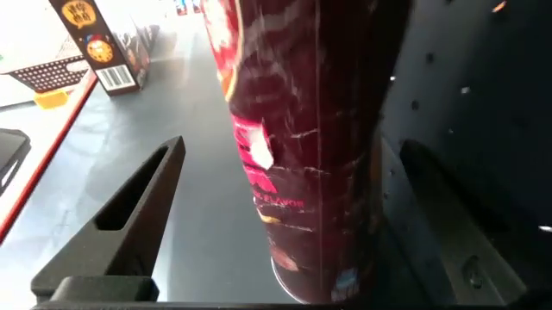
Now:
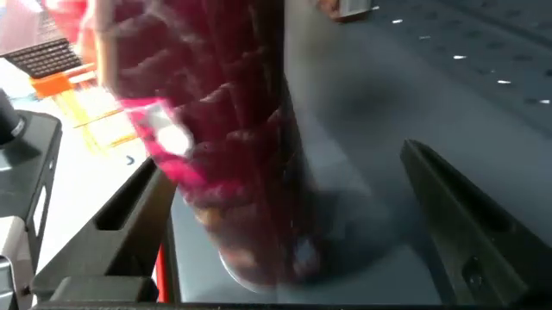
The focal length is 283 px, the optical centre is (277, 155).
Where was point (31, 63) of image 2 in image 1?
[32, 76]
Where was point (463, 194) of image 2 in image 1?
on the gripper
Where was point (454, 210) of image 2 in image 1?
on the gripper
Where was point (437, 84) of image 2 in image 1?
hidden
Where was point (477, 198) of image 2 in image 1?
on the gripper
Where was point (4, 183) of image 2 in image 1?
out of view
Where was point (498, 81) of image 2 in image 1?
hidden
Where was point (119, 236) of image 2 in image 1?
on the gripper
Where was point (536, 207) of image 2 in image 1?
out of view
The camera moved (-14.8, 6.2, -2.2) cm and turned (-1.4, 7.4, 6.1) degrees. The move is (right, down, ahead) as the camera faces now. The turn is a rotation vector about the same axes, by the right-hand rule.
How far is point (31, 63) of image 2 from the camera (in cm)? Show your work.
Match in image 1: (32, 76)
Lens distortion: small
With the camera's turn undone = (32, 76) rotated by (1.4, -7.4, -6.1) degrees = (-51, 90)
Parallax in x = -51 − 31 = -82 px
Pixels from centre = -51 − 277 = -328 px
Depth = (focal length × move right − pixels from centre × move ahead) / parallax = (283 × (-14.8) − (-328) × (-2.2)) / (-82) = (-4188.4 − 721.6) / (-82) = -4910 / (-82) = 59.9 cm
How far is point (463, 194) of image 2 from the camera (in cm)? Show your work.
Match in image 1: it moves with the camera, so can't triangulate
Depth ≈ 8.9 cm
